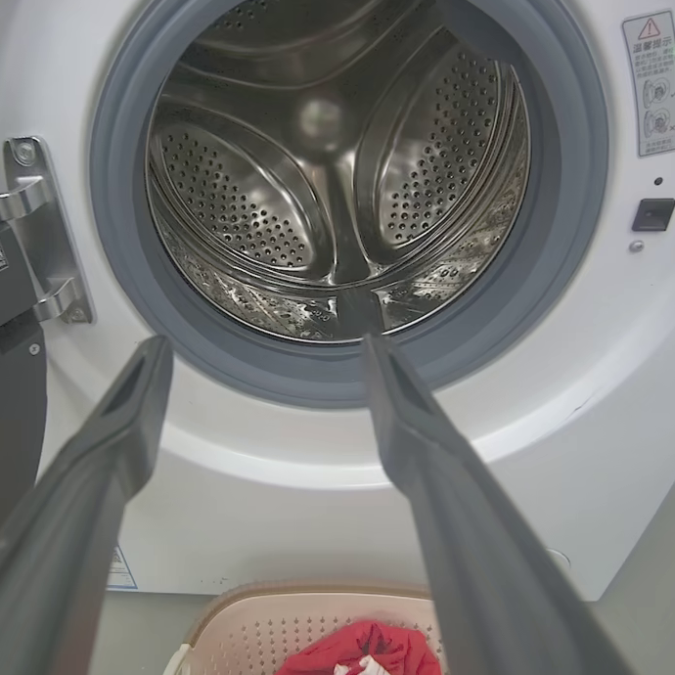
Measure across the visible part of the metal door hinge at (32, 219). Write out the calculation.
Actual size ≈ 12.4 cm
Edge pixels: (10, 139), (60, 317)
Apparent size = √((60 − 10)² + (317 − 139)²) = 185 px
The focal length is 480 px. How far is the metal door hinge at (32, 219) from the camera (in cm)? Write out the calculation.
Distance from the camera = focal length × actual size ÷ apparent size = 480 × 12.4 ÷ 185 = 32.2 cm
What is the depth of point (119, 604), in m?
0.576
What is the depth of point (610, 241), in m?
0.321
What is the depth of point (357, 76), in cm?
62.0
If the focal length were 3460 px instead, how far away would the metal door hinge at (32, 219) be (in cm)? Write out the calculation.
Distance from the camera = focal length × actual size ÷ apparent size = 3460 × 12.4 ÷ 185 = 231.9 cm
